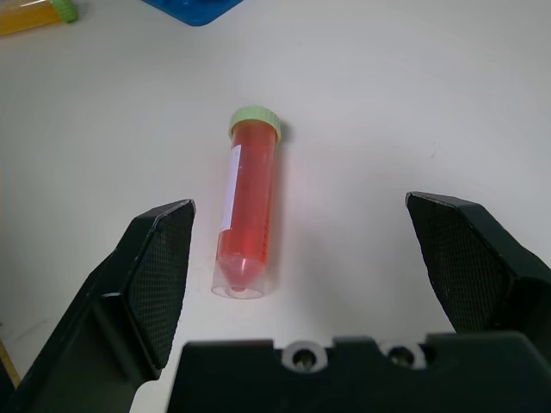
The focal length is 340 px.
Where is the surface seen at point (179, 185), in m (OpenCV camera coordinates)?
(-0.059, -0.013, 0.220)

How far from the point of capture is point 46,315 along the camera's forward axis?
7.28 inches

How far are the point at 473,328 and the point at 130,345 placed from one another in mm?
69

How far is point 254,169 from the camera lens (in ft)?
0.658

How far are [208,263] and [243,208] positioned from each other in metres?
0.037

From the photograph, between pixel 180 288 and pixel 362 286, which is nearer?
pixel 180 288

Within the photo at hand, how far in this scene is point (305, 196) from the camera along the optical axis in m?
0.210

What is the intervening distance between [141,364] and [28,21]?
14.82 inches

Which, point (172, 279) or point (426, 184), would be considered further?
point (426, 184)

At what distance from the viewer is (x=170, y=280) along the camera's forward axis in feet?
0.258

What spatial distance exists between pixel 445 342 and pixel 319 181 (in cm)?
16.6

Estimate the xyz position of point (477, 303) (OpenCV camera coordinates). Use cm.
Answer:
(4.2, 2.0, 6.9)

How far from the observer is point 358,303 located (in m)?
0.173

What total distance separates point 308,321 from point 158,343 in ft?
0.376

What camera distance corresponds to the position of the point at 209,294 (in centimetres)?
18.3

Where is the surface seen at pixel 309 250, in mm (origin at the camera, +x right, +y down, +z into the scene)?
(21, 25, 192)

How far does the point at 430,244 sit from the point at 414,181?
129 mm

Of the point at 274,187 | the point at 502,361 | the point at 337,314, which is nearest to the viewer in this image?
the point at 502,361

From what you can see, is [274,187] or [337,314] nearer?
[337,314]

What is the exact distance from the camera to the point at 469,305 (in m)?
0.072

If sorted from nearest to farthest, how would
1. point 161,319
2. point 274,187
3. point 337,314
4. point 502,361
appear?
point 502,361 → point 161,319 → point 337,314 → point 274,187

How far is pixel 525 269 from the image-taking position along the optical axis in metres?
0.060

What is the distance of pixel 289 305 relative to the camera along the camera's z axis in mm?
178
